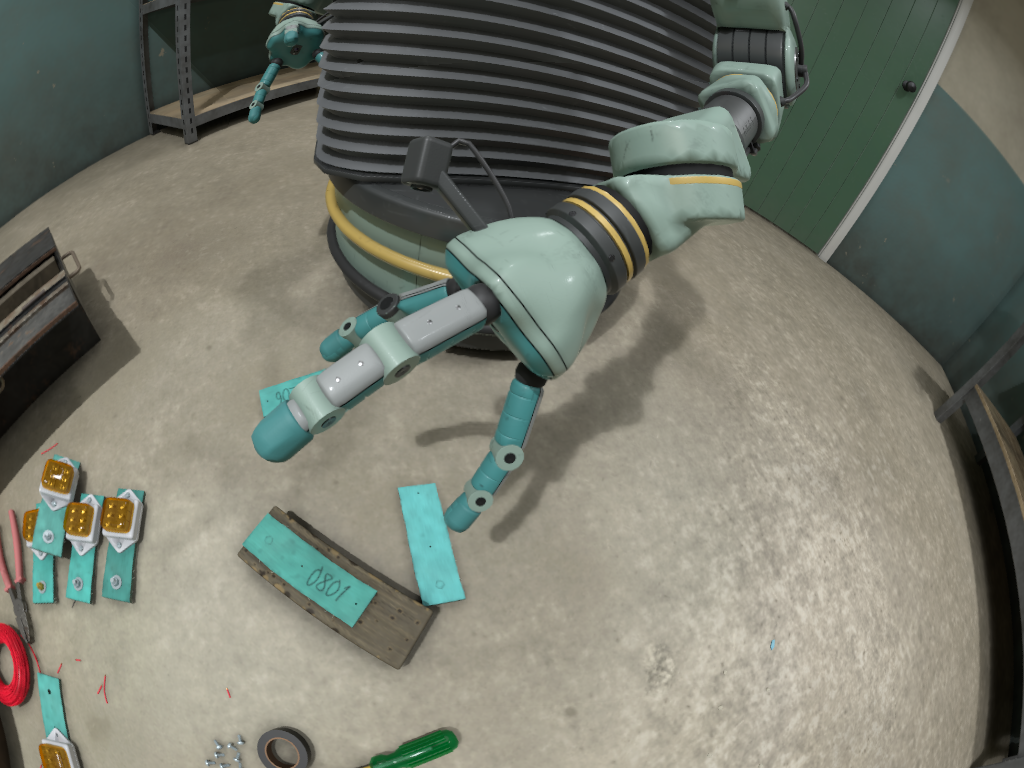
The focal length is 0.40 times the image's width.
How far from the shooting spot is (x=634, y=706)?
0.362m

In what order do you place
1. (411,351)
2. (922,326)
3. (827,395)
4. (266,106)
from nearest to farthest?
(411,351), (827,395), (266,106), (922,326)

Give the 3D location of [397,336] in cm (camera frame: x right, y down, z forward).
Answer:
(-4.3, -1.8, 14.8)

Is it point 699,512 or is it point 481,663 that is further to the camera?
point 699,512

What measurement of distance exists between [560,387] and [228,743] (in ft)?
2.151

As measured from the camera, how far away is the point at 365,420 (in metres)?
0.520

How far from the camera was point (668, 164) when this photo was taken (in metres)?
0.188

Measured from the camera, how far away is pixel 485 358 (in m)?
0.636

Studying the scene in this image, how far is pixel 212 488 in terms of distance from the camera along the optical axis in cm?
40.2

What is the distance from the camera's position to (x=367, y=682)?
1.075ft

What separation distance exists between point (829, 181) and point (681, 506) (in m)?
1.830

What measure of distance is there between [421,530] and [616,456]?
0.297 m

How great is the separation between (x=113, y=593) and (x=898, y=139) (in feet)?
8.720

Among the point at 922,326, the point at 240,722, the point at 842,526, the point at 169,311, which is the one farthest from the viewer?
the point at 922,326

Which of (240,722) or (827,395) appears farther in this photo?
(827,395)

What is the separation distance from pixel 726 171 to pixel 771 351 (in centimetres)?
86.4

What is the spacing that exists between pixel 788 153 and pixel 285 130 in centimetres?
206.1

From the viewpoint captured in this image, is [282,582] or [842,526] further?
[842,526]

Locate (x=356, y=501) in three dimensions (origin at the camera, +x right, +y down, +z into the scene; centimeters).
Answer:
(-18.5, 14.0, 45.0)

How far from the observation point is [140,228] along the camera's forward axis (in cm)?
64.2

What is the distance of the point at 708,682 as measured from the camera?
38.9 centimetres

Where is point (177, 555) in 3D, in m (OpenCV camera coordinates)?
(-0.392, 0.201, 0.339)

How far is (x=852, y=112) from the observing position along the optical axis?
1067mm
